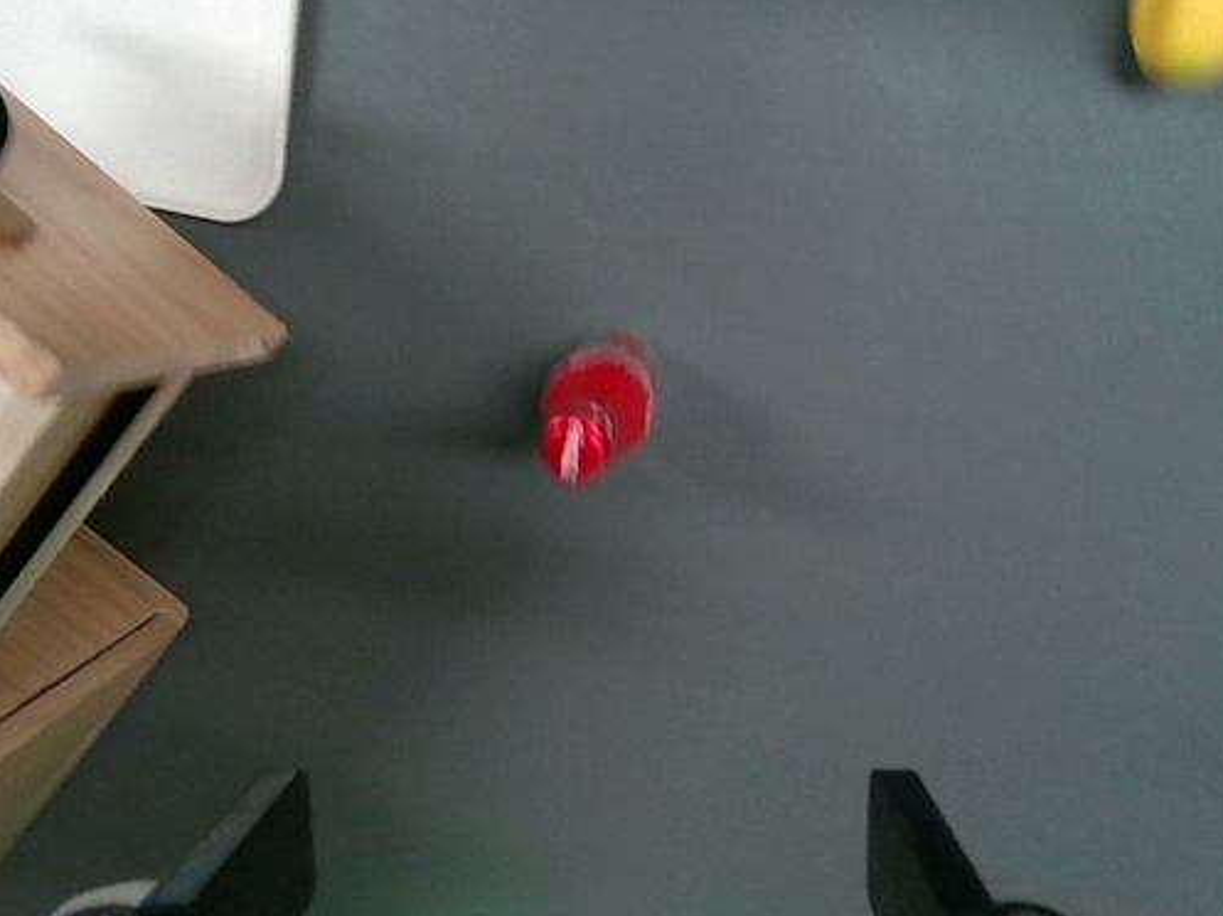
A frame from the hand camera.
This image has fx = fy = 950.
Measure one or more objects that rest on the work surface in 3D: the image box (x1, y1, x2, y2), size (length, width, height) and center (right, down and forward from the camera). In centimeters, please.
1. red bottle: [541, 332, 659, 485], [4.6, 4.1, 19.9], [-0.2, -3.2, 46.5] cm

